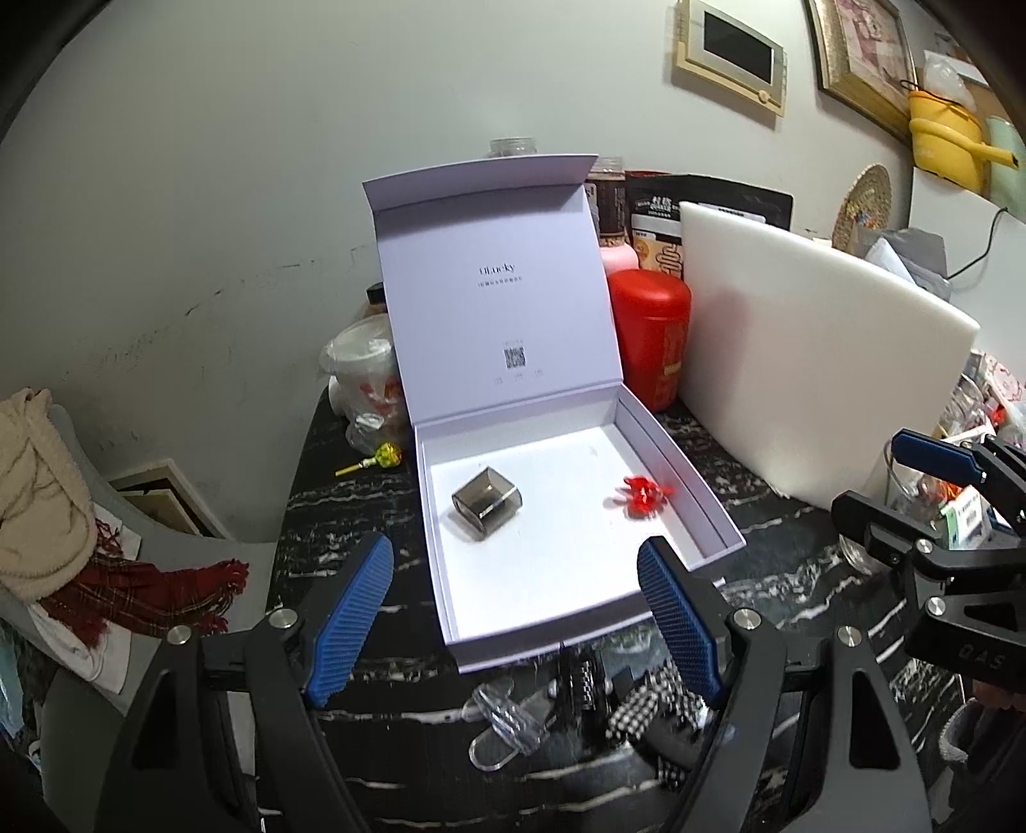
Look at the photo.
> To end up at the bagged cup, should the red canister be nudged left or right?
left
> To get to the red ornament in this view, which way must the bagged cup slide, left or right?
right
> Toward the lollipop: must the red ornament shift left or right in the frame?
left
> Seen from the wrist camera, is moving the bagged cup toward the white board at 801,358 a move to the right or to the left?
right
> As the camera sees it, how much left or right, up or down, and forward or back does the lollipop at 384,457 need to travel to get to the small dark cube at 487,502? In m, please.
right: 0.115; down: 0.033; back: 0.077
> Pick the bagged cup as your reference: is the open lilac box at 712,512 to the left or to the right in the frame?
right
